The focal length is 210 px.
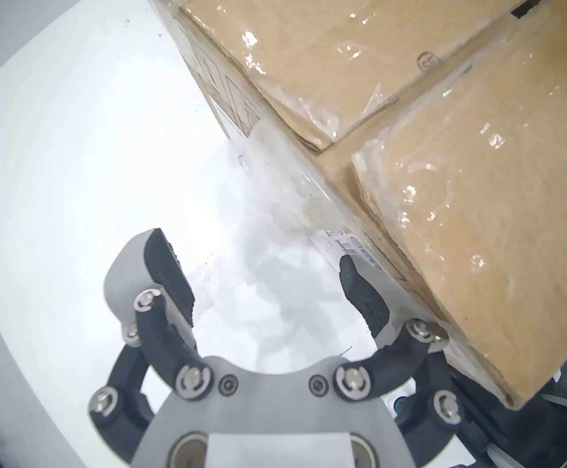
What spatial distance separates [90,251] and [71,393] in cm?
17.9

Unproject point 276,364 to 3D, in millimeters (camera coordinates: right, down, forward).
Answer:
(0, 144, 235)

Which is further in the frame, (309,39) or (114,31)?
(114,31)

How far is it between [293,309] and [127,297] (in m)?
0.18

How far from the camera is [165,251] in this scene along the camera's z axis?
10.0cm

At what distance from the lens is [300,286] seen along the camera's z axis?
23.6cm

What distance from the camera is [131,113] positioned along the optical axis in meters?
0.24

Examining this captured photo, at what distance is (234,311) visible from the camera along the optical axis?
23.6 cm

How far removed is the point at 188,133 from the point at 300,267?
0.657 feet

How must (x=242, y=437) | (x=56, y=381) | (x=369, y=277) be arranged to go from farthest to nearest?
(x=56, y=381) → (x=369, y=277) → (x=242, y=437)

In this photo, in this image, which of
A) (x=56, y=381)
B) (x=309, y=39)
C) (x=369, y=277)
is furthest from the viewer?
(x=56, y=381)

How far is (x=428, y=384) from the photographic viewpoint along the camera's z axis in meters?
0.07

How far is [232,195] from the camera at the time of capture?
23.8cm

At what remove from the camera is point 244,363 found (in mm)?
235

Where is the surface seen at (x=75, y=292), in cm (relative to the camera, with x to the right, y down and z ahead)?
(-23.9, 6.6, 23.7)

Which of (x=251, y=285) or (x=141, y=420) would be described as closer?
(x=141, y=420)

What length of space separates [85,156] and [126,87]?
0.315 feet

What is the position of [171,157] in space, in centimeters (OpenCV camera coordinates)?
(-12.1, -9.2, 23.9)

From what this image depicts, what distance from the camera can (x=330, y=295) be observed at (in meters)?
0.23

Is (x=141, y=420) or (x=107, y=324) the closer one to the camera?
(x=141, y=420)

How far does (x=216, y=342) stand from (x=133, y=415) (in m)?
0.19

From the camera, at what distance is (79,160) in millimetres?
240
